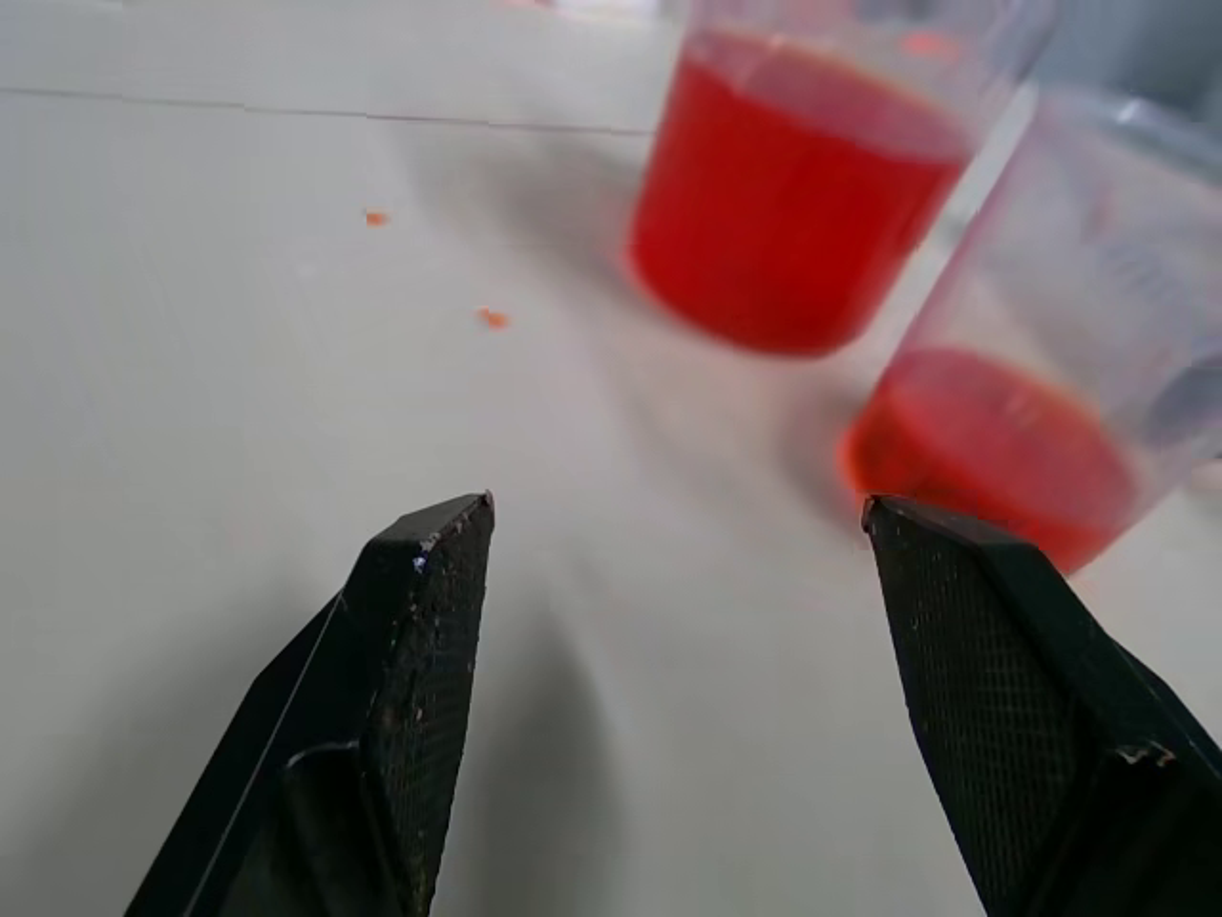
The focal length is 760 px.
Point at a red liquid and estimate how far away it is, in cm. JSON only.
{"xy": [799, 176], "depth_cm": 19.7}
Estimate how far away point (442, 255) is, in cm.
23.3
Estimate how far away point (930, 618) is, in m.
0.084
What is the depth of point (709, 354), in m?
0.237
